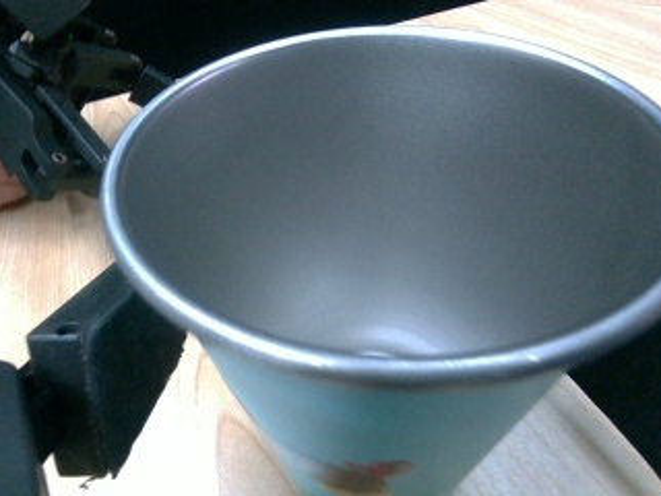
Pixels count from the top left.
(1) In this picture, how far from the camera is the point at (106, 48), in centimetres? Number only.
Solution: 25
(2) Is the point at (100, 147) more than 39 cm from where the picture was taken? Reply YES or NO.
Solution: NO
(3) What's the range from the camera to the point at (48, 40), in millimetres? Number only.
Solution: 201
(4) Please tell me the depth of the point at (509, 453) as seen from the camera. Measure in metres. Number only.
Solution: 0.14
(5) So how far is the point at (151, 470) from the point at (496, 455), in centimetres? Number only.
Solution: 11
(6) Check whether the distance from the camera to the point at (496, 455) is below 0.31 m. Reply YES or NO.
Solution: YES
